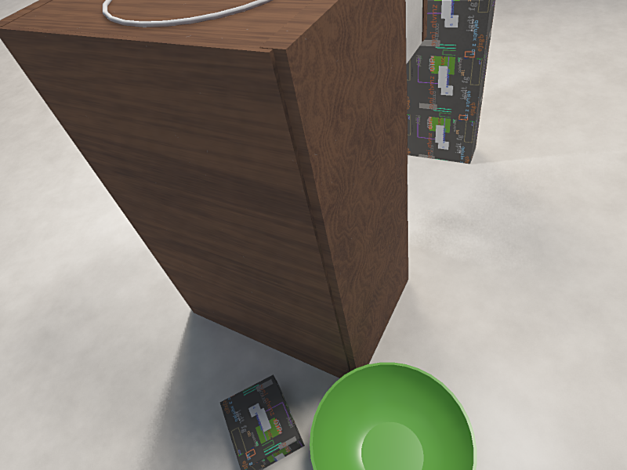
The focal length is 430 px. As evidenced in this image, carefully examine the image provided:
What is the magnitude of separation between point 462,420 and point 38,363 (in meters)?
0.616

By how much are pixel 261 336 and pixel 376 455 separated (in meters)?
0.210

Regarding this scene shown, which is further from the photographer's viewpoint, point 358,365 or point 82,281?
point 82,281

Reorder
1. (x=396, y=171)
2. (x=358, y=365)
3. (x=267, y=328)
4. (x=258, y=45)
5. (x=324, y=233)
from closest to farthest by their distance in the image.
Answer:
(x=258, y=45)
(x=324, y=233)
(x=396, y=171)
(x=358, y=365)
(x=267, y=328)

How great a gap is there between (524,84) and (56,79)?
2.966 feet

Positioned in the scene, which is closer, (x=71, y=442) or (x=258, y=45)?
(x=258, y=45)

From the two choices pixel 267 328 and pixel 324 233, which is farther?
pixel 267 328

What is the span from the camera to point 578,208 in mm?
681

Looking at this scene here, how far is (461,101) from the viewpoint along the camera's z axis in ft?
2.324

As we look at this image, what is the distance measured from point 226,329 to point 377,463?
0.923 feet

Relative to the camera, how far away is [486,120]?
87.1 cm

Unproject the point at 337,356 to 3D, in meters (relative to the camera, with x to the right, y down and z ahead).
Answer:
(0.028, 0.145, 0.511)

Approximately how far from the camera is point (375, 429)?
0.509m

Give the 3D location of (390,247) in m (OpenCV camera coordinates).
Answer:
(0.092, 0.015, 0.513)

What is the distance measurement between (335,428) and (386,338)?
144 millimetres

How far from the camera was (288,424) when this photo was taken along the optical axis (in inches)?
19.89

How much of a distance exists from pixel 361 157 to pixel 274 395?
0.326 meters

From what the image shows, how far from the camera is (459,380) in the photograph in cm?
53.5

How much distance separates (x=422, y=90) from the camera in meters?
0.724

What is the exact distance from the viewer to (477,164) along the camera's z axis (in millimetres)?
788

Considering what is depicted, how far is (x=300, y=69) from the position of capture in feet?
0.812

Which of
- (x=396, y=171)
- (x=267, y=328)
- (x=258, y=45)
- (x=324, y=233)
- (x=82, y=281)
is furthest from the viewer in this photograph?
(x=82, y=281)

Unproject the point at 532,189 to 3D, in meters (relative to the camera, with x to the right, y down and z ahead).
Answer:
(0.369, -0.076, 0.724)
